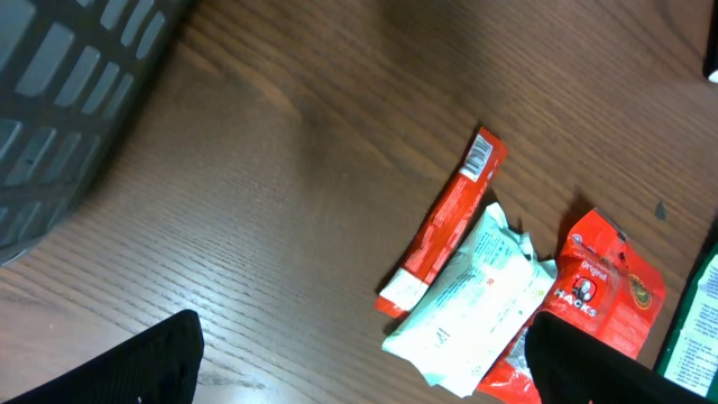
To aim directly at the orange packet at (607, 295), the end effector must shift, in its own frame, down.
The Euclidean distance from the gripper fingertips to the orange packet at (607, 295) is 26 centimetres.
